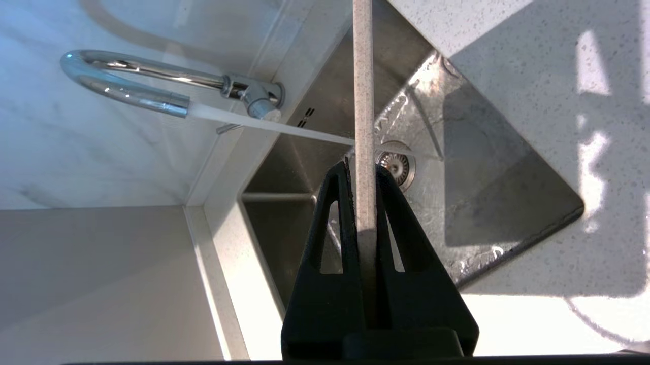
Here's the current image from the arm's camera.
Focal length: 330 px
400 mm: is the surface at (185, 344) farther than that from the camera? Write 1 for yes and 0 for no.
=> 1
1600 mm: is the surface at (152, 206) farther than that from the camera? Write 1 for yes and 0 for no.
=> 0
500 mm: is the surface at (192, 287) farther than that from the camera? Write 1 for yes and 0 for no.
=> 1
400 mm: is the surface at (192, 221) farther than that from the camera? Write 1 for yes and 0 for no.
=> 1
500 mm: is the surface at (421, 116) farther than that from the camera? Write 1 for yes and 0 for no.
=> 1
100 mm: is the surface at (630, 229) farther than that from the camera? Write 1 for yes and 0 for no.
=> 1
